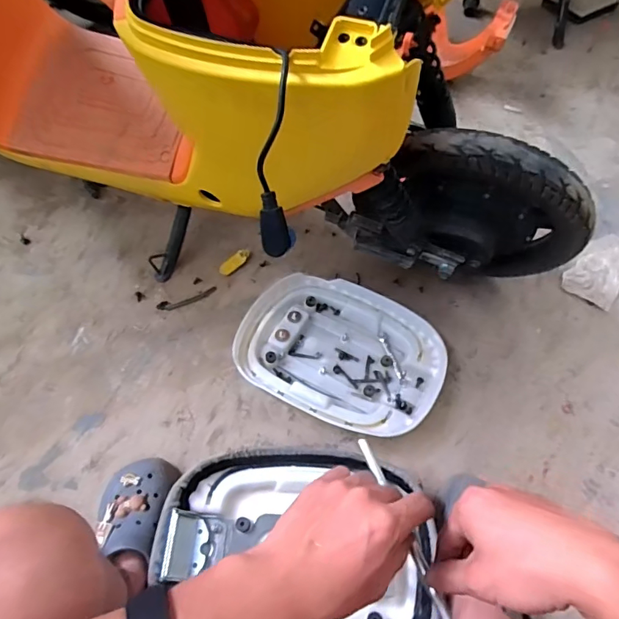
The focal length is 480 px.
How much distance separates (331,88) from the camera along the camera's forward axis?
441 mm

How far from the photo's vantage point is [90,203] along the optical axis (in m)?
1.07

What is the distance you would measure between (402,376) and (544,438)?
0.818ft

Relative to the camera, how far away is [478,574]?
29.1cm

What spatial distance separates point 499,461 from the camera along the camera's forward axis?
75.2 centimetres

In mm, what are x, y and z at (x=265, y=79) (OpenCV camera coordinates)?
(-47, -244, 514)

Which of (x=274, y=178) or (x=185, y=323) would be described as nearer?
(x=274, y=178)

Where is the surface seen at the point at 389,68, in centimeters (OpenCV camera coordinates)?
(6.9, -20.9, 42.3)

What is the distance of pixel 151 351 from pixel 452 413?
0.55 meters

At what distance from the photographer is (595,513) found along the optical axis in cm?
71.3

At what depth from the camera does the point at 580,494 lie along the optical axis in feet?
2.39

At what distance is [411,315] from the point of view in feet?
2.84

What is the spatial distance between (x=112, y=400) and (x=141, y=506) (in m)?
0.22

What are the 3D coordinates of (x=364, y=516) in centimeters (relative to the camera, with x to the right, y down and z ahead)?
(3.4, 13.0, 29.3)

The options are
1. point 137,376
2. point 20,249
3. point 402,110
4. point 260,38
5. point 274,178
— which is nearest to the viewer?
point 402,110

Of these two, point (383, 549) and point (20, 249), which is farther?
point (20, 249)

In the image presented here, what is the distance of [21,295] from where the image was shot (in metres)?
0.91

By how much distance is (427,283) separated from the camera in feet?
3.15

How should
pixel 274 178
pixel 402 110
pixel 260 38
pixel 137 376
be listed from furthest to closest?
pixel 137 376 → pixel 260 38 → pixel 274 178 → pixel 402 110

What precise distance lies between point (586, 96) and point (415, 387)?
99.7cm

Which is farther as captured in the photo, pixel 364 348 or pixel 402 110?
pixel 364 348

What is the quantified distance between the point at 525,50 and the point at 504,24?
207mm

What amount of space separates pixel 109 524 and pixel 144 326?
37.1 centimetres
